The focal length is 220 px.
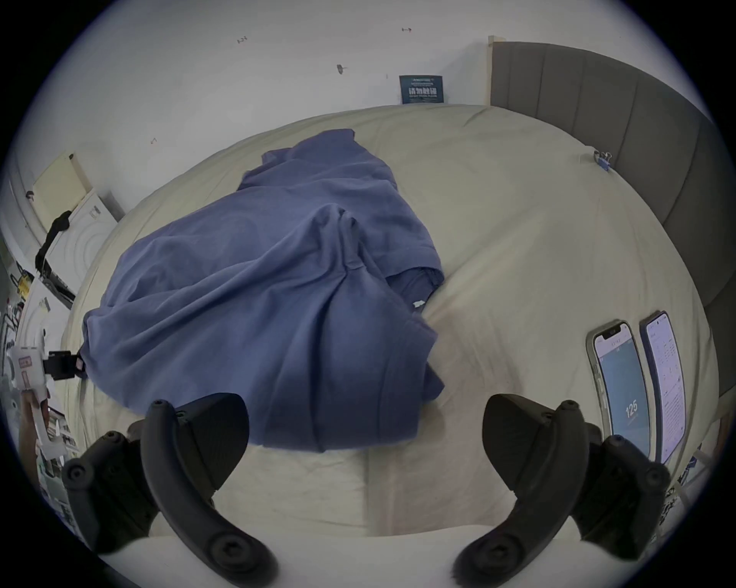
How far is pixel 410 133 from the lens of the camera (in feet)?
1.056

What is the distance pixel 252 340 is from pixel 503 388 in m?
0.205

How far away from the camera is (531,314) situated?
0.425 feet

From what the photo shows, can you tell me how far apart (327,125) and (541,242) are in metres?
0.564

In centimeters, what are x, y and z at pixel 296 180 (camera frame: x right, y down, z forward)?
(-9.4, -15.0, 25.2)

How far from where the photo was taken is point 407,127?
34.7 centimetres

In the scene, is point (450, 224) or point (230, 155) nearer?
point (450, 224)

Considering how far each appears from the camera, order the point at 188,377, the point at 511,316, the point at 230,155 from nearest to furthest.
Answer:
the point at 511,316, the point at 188,377, the point at 230,155

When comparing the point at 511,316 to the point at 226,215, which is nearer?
the point at 511,316

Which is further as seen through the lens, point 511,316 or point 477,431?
point 511,316

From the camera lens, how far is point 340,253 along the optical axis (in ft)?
0.699

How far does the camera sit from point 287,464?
10.2 centimetres

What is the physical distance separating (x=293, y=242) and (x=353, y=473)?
206mm

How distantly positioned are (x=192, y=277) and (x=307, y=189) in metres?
0.169

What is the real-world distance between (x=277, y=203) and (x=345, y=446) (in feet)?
0.837

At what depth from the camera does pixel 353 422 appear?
143 mm

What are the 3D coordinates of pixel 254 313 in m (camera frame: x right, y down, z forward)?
(-0.097, 0.016, 0.169)

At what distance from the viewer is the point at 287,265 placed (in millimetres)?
210

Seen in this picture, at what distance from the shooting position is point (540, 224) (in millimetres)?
165

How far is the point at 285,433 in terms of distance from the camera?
0.464ft

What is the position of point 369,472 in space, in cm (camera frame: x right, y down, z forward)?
(0.1, 10.3, 9.7)

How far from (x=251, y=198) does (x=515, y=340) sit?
1.081ft

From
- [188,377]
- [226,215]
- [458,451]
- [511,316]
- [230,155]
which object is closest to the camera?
[458,451]
